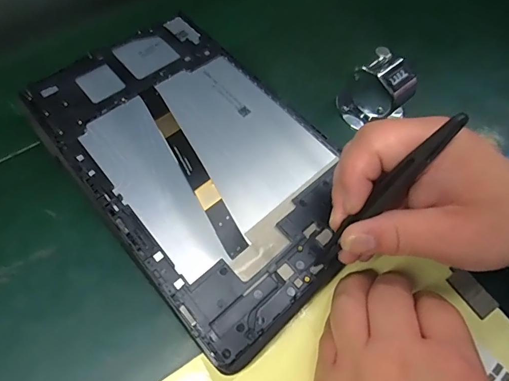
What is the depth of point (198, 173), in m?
0.27
